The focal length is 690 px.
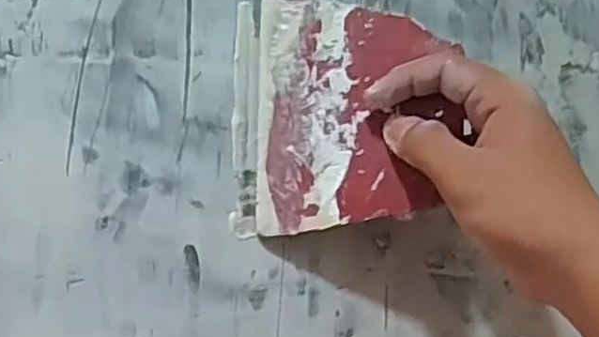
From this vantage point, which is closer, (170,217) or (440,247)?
(170,217)

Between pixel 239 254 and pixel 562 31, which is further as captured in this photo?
pixel 562 31

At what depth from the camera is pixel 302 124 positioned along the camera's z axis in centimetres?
36.0

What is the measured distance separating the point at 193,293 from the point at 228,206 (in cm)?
4.7

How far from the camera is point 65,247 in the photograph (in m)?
0.32

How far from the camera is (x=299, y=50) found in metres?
0.37

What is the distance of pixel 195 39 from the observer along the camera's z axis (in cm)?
35.9

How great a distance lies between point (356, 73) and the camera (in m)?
0.36

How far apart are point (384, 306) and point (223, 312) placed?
0.09 m

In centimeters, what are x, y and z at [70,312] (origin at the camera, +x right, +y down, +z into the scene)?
(-10.4, 6.6, 32.1)

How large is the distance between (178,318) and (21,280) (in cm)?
7.3

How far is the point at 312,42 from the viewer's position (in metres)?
0.37

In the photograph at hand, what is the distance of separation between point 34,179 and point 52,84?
45 mm

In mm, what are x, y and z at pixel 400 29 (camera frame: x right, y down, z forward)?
(52, -72, 360)

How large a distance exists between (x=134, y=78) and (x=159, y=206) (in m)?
0.06

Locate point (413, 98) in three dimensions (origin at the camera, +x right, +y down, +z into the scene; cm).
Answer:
(5.8, -3.6, 35.1)

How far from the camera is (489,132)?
1.044ft

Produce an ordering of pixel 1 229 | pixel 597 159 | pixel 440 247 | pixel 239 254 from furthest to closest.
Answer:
pixel 597 159 → pixel 440 247 → pixel 239 254 → pixel 1 229

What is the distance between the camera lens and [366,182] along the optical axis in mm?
351

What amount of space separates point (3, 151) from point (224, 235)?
108 mm

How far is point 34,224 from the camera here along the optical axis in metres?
0.32

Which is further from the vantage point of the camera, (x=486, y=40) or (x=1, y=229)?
(x=486, y=40)

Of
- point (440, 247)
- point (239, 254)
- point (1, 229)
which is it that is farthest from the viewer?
point (440, 247)
